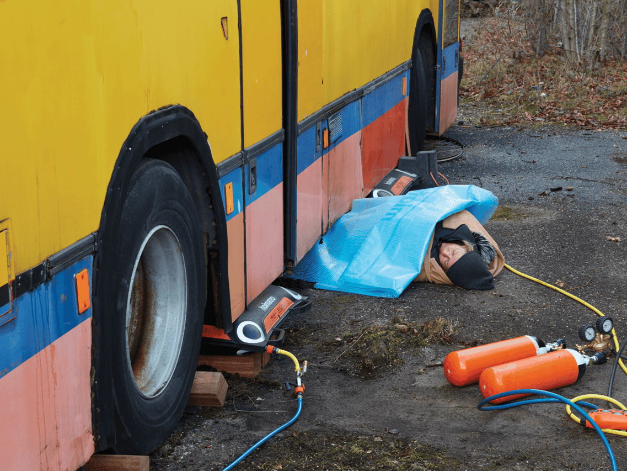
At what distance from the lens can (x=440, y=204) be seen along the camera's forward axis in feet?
17.4

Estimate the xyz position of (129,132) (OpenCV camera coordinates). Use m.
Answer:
(-0.64, -0.36, 2.47)

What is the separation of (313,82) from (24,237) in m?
2.91

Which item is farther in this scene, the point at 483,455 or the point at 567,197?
the point at 567,197

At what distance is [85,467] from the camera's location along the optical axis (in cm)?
264

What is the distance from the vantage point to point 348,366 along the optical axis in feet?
12.8

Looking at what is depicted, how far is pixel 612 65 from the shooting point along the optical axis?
1379 cm

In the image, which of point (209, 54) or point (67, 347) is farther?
point (209, 54)

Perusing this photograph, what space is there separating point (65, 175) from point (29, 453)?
81cm

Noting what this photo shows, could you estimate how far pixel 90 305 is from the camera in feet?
7.63

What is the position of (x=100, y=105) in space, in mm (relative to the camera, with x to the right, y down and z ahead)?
(-675, -410, 2256)

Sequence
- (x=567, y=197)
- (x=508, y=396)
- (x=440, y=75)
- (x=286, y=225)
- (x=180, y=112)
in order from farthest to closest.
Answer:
(x=440, y=75) > (x=567, y=197) > (x=286, y=225) > (x=508, y=396) > (x=180, y=112)

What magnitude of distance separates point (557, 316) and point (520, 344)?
3.09 feet

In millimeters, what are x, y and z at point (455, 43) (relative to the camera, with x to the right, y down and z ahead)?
(1903, -2566, 9552)

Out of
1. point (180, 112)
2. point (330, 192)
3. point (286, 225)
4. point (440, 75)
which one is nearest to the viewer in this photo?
point (180, 112)

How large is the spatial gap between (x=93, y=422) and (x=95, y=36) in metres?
1.28

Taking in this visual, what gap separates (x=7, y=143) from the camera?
72.2 inches

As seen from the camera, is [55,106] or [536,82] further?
[536,82]

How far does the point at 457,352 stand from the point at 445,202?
193 centimetres

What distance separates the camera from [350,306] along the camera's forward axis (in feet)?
15.7

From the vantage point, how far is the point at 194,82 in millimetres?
2907

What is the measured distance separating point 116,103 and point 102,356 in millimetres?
854

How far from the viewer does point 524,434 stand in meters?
3.16
